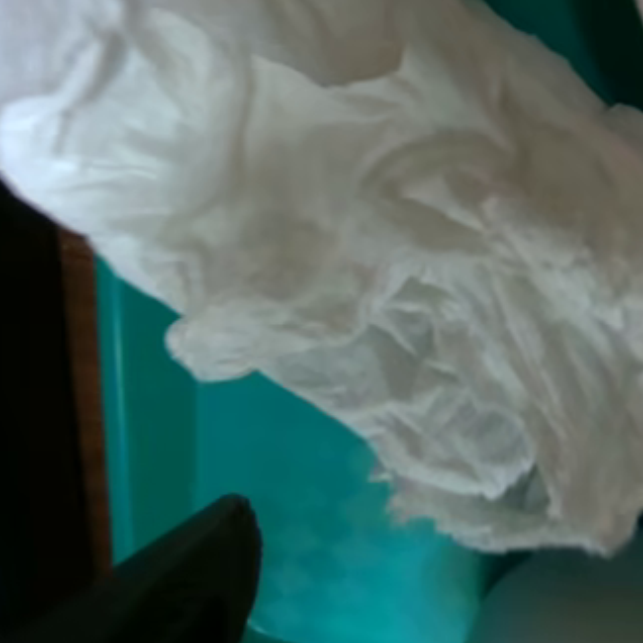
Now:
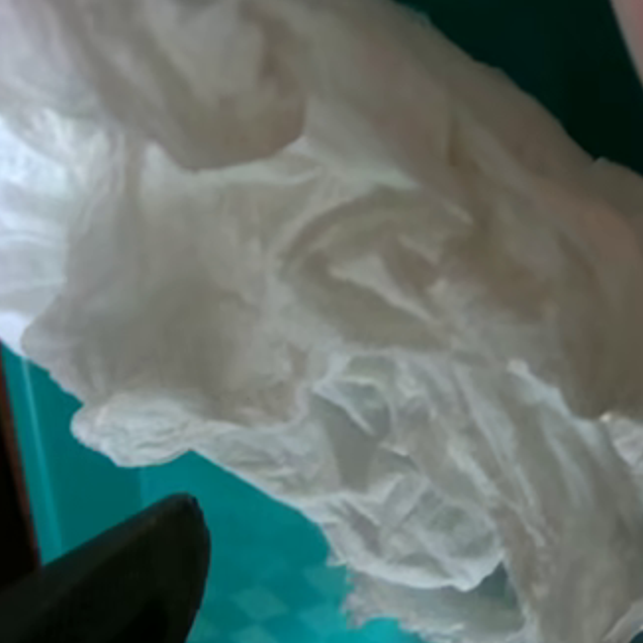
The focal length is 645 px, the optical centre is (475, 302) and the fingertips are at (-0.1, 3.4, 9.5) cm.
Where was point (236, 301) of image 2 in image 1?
[313, 231]
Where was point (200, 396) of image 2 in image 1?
[277, 312]
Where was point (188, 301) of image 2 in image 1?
[272, 230]
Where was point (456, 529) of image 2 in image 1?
[486, 438]
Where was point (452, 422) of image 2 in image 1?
[489, 332]
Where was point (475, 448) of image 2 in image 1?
[508, 354]
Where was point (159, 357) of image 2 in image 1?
[247, 274]
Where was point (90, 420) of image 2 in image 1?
[181, 333]
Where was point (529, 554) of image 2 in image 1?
[553, 445]
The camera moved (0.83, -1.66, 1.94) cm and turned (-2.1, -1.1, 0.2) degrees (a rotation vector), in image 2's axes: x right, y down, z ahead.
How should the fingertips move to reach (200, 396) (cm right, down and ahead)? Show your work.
Same point in image 1: (277, 312)
Lens distortion: small
Without the rotation = (277, 312) rotated by (2.1, 1.1, -0.2) degrees = (290, 289)
Parallax in y = 289 - 396 = -107 px
Pixels from centre = 289 - 302 = -13 px
Depth = (focal length * move down - pixels from centre * move ahead) / parallax = (645 * (-1.66) - (-13) * 1.94) / (-107) = (-1070.7 - (-25.22)) / (-107) = -1045.48 / (-107) = 9.8 cm
Right of the camera = (x - centre x) * depth / focal length = (200 - 475) * 9.8 / 645 = -4.2 cm
Down from the camera = (y - centre y) * depth / focal length = (396 - 302) * 9.8 / 645 = 1.4 cm
Offset = (right, down, depth) - fingertips = (-4.2, 1.4, 9.8) - (-0.1, 3.4, 9.5) = (-4.1, -2.0, 0.3) cm
If I closed now, would that point be between the fingertips? maybe
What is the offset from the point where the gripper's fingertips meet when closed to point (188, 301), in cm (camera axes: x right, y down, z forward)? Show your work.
Same point in image 1: (272, 230)
Lens distortion: small
Without the rotation = (272, 230) rotated by (2.1, 1.1, -0.2) degrees = (284, 207)
Parallax in x = 284 - 188 = 96 px
Pixels from centre = 284 - 475 = -191 px
Depth = (focal length * move right - pixels from centre * move ahead) / parallax = (645 * 0.83 - (-191) * 1.94) / 96 = (535.35 - (-370.54)) / 96 = 905.89 / 96 = 9.4 cm
Right of the camera = (x - centre x) * depth / focal length = (188 - 475) * 9.4 / 645 = -4.2 cm
Down from the camera = (y - centre y) * depth / focal length = (301 - 302) * 9.4 / 645 = 0.0 cm
Offset = (right, down, depth) - fingertips = (-4.2, 0.0, 9.4) - (-0.1, 3.4, 9.5) = (-4.1, -3.4, -0.1) cm
If I closed now, would that point be between the fingertips? no
